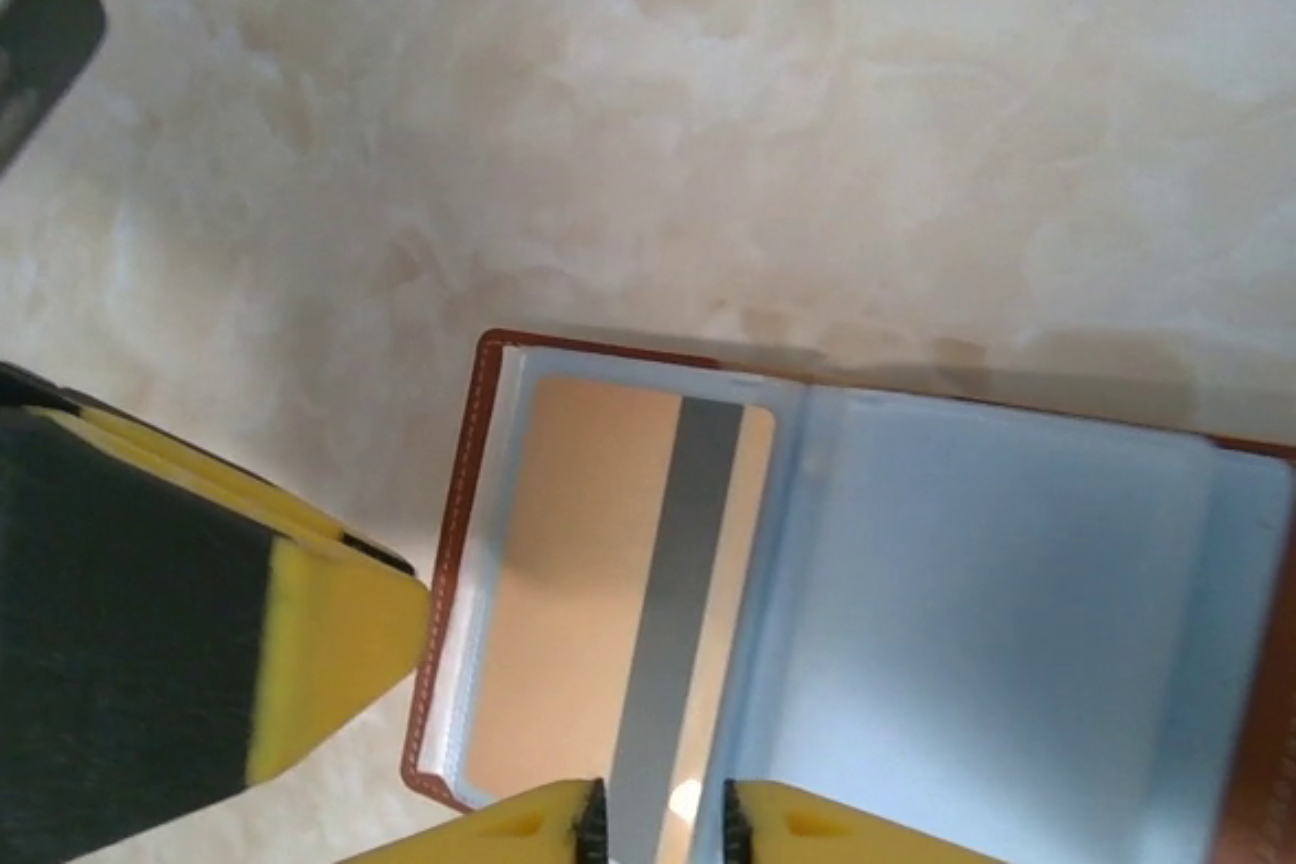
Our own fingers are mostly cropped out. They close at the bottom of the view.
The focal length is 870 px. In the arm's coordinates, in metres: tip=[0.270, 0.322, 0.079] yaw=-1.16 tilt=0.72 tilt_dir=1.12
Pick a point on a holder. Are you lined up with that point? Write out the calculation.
Holder: at (1255, 708)
Spot straight below the gripper: (835, 731)
Error right in the picture ≈ 0.058 m
Error up in the picture ≈ 0.008 m
Picture right, in the arm's axes = (cos(yaw), sin(yaw)) = (cos(-1.16), sin(-1.16)) = (0.399, -0.917)
Picture up, in the arm's axes = (-sin(yaw), cos(yaw)) = (0.917, 0.399)
Move = error right × picture right + error up × picture up = 0.058 × (0.399, -0.917) + 0.008 × (0.917, 0.399) = (0.030, -0.050) m
Goal = tip + move = (0.270, 0.322) + (0.030, -0.050) = (0.300, 0.272) m
Length of the move = √(0.030² + (-0.050)²) = 0.058 m
Lined up (within 0.02 m)? 0.058 ≥ 0.02, so no
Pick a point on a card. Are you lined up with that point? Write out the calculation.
Card: at (574, 596)
Spot straight below the gripper: (835, 731)
Error right in the picture ≈ -0.052 m
Error up in the picture ≈ 0.021 m
Picture right, in the arm's axes = (cos(yaw), sin(yaw)) = (cos(-1.16), sin(-1.16)) = (0.399, -0.917)
Picture up, in the arm's axes = (-sin(yaw), cos(yaw)) = (0.917, 0.399)
Move = error right × picture right + error up × picture up = -0.052 × (0.399, -0.917) + 0.021 × (0.917, 0.399) = (-0.001, 0.056) m
Goal = tip + move = (0.270, 0.322) + (-0.001, 0.056) = (0.269, 0.378) m
Length of the move = √((-0.001)² + 0.056²) = 0.056 m
Lined up (within 0.02 m)? 0.056 ≥ 0.02, so no
